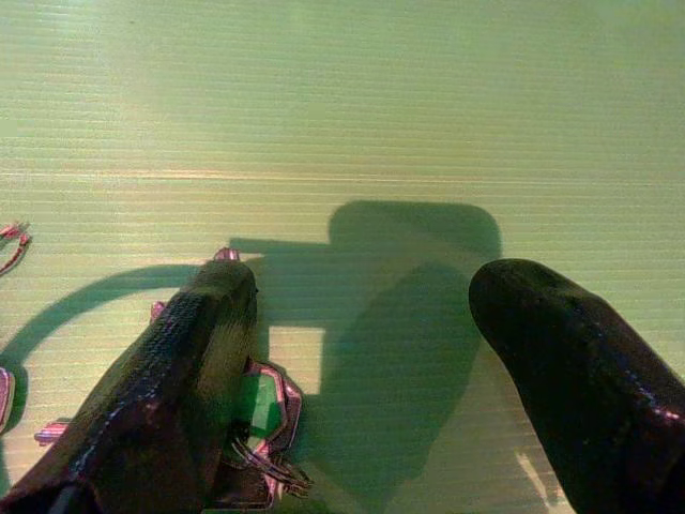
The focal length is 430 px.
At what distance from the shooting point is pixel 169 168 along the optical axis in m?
0.120

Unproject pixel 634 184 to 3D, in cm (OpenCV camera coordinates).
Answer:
(9.2, -2.2, 13.5)

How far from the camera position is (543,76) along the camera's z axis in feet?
0.471

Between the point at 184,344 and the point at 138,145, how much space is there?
8.0 cm

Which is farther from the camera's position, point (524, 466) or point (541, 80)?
point (541, 80)

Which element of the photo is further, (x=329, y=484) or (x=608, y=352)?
(x=329, y=484)

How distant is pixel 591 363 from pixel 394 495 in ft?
0.184

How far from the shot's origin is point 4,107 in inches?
4.75

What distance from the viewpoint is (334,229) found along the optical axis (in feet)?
0.392

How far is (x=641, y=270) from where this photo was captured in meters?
0.126

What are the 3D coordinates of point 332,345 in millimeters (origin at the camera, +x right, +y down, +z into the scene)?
(-2, 23, 108)

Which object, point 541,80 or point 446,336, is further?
point 541,80

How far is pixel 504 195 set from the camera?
5.06 inches

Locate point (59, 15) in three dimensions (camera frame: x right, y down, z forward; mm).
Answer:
(-86, -73, 131)

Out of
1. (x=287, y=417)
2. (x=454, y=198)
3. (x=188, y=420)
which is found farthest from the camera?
(x=454, y=198)

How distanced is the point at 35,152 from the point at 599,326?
0.460ft

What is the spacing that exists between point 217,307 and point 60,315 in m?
0.056

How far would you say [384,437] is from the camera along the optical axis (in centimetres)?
10.1

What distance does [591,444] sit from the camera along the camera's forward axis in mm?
66

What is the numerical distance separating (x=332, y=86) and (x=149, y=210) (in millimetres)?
66

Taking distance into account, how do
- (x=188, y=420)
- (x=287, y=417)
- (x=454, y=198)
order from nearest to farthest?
(x=188, y=420), (x=287, y=417), (x=454, y=198)

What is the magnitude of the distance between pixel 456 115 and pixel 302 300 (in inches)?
3.01

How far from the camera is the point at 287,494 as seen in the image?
0.303 ft
